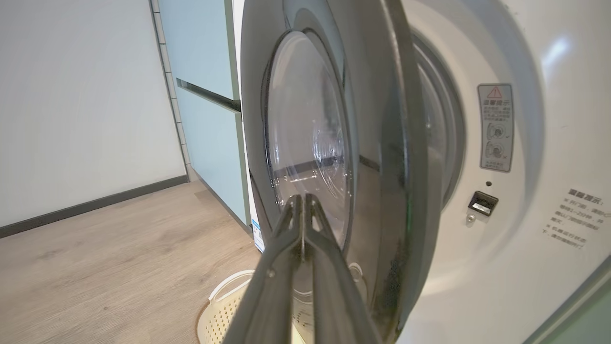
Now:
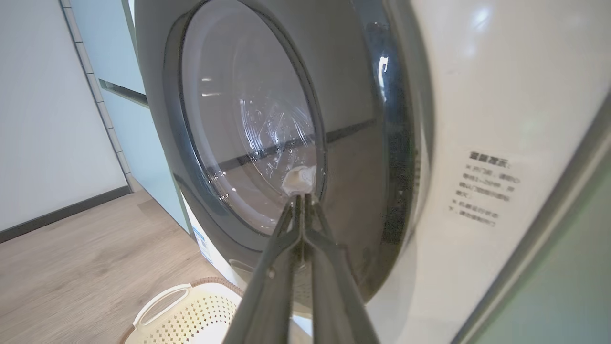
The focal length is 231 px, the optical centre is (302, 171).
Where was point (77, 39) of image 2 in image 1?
[161, 41]
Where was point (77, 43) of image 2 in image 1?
[161, 44]
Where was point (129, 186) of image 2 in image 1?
[187, 175]
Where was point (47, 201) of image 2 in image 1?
[118, 182]
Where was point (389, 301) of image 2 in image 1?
[464, 305]
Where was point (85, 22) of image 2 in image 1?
[174, 29]
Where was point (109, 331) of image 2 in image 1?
[175, 304]
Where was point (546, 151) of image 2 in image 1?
out of view
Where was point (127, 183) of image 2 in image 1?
[186, 173]
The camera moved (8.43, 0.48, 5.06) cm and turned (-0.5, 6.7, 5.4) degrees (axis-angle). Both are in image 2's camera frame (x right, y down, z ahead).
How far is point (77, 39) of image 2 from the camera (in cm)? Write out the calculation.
In image 1: (161, 41)
Lens distortion: too large to triangulate
Estimated depth ≈ 76.0 cm
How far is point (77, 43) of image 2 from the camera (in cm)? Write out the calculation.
In image 1: (161, 44)
Lens distortion: too large to triangulate
Estimated depth ≈ 76.7 cm
